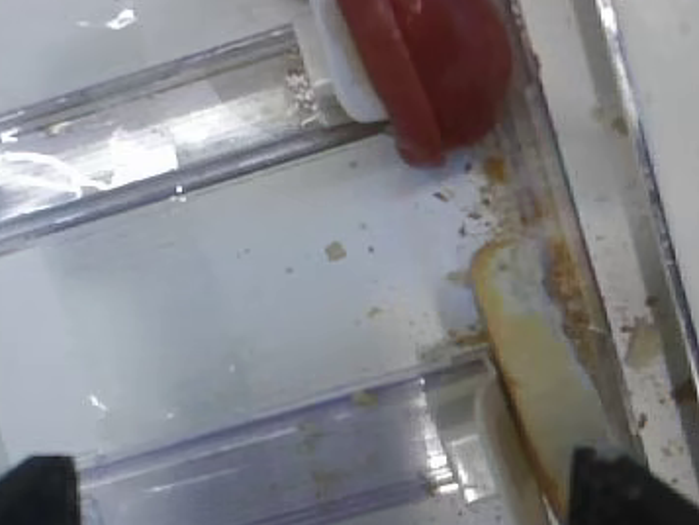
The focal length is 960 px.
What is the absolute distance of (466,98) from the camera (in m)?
0.222

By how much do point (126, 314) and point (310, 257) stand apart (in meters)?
0.055

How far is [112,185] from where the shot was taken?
268 millimetres

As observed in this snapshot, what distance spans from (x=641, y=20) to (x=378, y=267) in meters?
0.095

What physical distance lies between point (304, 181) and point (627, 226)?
0.089 metres

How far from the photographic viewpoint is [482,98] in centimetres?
22.4

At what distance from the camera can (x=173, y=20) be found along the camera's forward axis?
0.265 metres

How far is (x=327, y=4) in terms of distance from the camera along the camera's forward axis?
212 millimetres

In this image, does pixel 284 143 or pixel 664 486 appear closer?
pixel 664 486

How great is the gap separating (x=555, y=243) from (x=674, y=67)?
2.17 inches

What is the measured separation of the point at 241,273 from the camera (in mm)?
269

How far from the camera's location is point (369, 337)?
26.9 cm

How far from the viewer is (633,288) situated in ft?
0.871

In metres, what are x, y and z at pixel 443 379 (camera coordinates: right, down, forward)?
(0.026, 0.033, 0.269)

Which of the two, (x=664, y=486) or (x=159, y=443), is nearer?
(x=664, y=486)

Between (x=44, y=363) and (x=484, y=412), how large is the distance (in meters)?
0.131

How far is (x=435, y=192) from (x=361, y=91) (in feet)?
0.189

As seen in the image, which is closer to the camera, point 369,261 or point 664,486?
point 664,486

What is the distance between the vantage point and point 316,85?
0.734 feet

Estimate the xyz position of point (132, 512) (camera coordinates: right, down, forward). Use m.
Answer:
(-0.063, 0.072, 0.274)

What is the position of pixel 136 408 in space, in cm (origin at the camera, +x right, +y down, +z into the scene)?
(-6.1, 4.2, 27.2)
